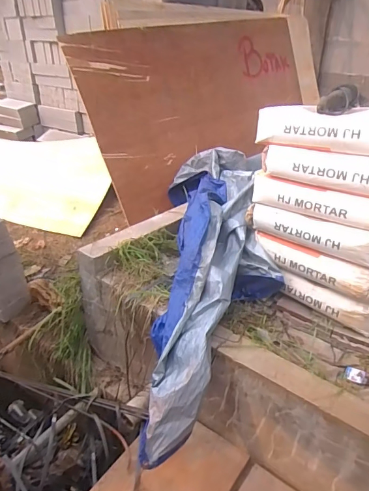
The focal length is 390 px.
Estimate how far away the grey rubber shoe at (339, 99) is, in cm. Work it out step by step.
Edge pixels: (316, 110), (365, 97)
Physical span parallel to the image plane ~ 17.5 cm
Span in pixels = sqrt((365 - 316)**2 + (110 - 97)**2) = 51 px
Distance from the camera = focal length * physical span / span in pixels = 390 * 17.5 / 51 = 133.8 cm
